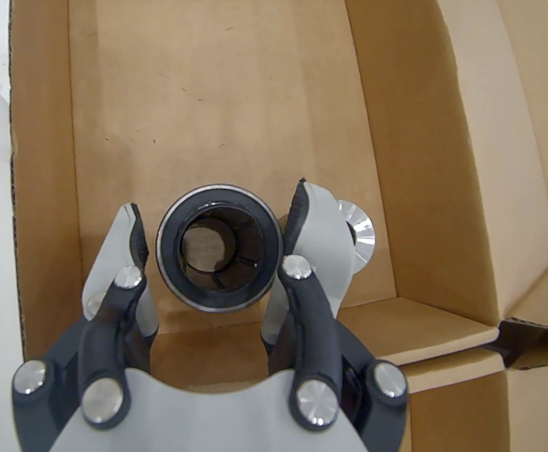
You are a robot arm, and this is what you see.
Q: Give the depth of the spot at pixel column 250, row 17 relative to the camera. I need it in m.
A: about 0.191 meters
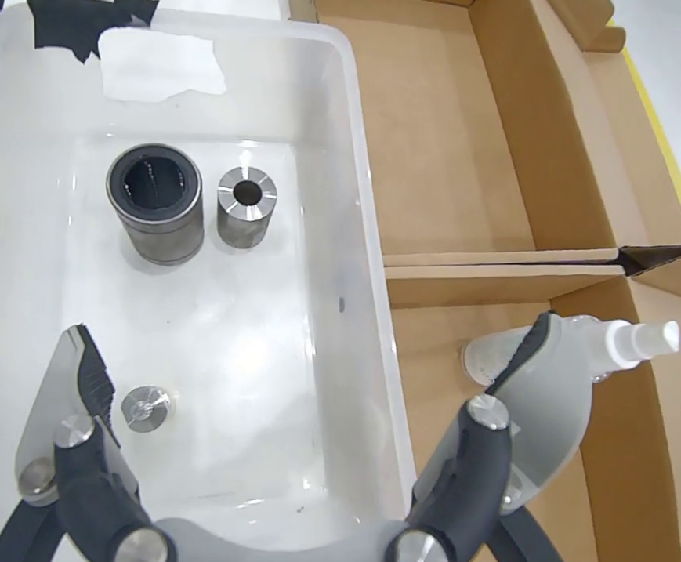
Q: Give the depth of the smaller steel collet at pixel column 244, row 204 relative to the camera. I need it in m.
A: about 0.249 meters
